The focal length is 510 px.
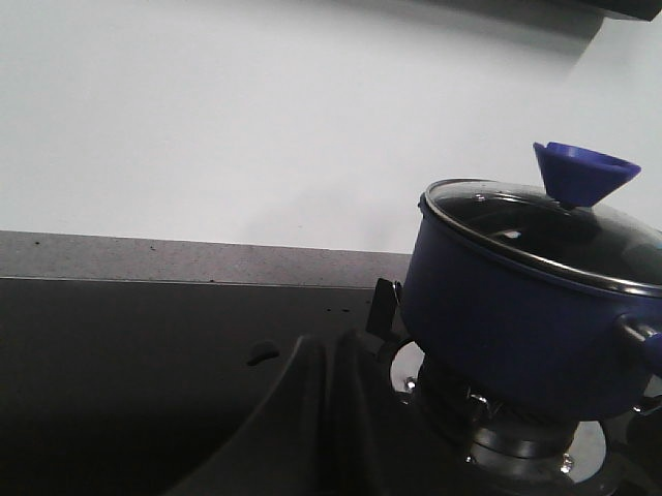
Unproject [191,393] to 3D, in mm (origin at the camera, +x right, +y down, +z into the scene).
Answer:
(-91, 108, 333)

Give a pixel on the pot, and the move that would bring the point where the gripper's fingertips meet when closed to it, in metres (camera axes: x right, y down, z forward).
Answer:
[517,321], offset (0.096, 0.016, 0.147)

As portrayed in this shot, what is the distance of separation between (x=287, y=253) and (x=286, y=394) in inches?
18.63

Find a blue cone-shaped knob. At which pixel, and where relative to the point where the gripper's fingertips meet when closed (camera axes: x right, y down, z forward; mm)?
[584, 174], offset (139, -62, 166)

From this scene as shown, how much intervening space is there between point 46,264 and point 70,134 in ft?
0.39

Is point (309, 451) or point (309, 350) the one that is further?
point (309, 350)

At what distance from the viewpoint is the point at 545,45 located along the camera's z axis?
56.7 cm

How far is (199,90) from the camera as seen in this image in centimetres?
48.2

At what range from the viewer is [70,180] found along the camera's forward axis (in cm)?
48.4

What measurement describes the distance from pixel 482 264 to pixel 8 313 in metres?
0.34

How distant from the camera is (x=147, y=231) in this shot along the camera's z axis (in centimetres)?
52.5

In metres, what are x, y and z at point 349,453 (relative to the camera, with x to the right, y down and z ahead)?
(0.003, 0.037, 0.083)

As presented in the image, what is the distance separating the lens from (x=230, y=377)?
0.35 m

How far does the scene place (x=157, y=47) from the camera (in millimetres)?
457

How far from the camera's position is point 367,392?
8.7 centimetres

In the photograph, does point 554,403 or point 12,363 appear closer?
point 554,403

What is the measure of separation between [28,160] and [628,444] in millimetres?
529

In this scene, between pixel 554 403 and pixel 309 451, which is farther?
pixel 554 403

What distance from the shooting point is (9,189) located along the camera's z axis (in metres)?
0.47
